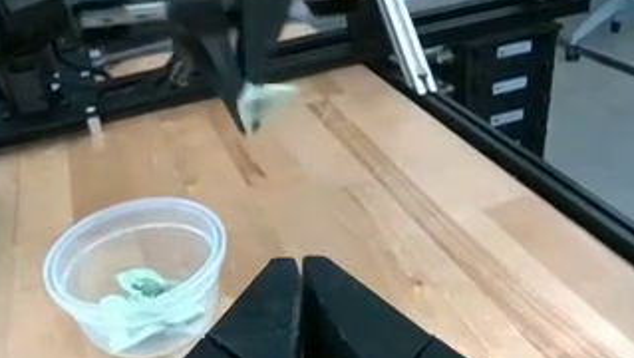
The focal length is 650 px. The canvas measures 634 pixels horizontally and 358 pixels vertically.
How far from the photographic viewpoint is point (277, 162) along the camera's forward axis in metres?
0.550

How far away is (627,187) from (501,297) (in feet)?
5.602

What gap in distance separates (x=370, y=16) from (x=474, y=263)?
35.7cm

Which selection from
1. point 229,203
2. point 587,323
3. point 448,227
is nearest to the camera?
point 587,323

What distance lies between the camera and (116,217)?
402 mm

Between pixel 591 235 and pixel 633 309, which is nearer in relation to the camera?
pixel 633 309

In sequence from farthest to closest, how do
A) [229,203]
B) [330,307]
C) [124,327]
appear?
1. [229,203]
2. [124,327]
3. [330,307]

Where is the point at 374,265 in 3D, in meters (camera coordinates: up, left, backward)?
(-0.056, -0.036, -0.428)

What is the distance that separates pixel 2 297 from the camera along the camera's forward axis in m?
0.419

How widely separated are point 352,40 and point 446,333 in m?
0.421

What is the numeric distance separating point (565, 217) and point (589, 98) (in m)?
2.149

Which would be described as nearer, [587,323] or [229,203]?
[587,323]

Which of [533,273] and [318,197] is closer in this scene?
[533,273]

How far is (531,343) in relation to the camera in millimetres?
366

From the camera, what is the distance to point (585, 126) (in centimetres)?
225.4

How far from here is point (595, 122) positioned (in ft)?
7.473

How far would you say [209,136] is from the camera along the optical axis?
60.0 cm

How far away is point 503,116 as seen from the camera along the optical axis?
2.671 feet

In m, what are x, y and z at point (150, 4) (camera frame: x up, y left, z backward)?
(0.100, 0.097, -0.363)

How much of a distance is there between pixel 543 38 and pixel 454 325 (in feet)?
1.670

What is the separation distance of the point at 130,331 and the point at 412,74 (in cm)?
40.6

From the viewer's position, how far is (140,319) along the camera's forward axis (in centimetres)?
33.7

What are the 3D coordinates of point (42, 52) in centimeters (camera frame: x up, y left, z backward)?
(12.4, 26.9, -60.4)
